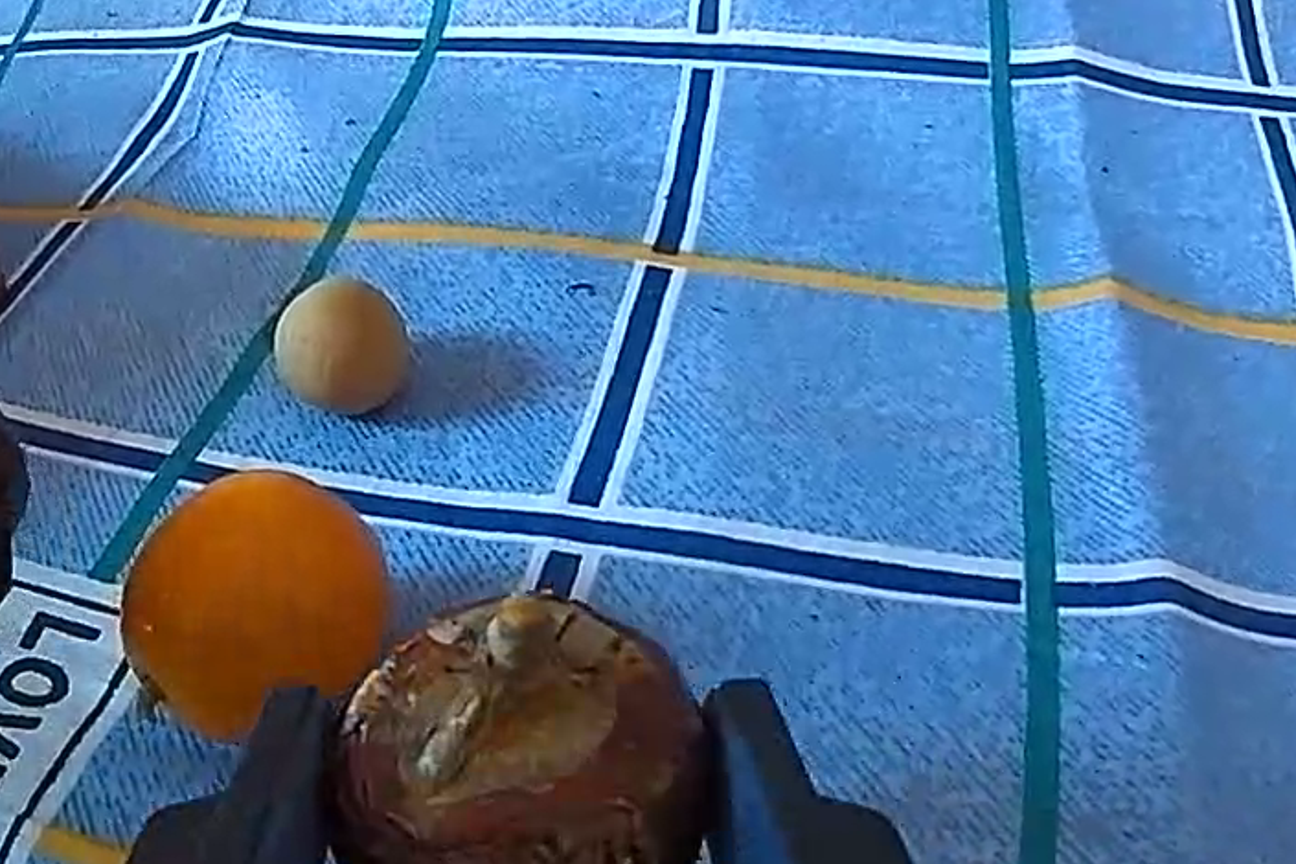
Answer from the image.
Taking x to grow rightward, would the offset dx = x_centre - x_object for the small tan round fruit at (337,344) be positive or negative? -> positive
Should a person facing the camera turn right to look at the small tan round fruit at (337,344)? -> yes
